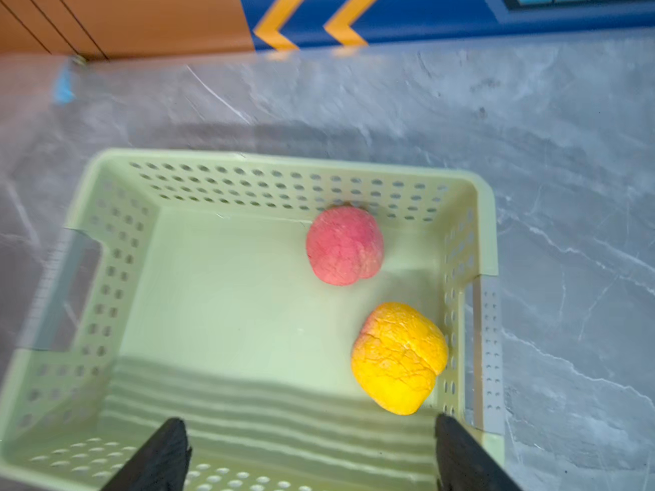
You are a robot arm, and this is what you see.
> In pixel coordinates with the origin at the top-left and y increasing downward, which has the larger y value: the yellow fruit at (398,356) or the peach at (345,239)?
the yellow fruit
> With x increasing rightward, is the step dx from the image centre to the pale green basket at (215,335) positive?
no
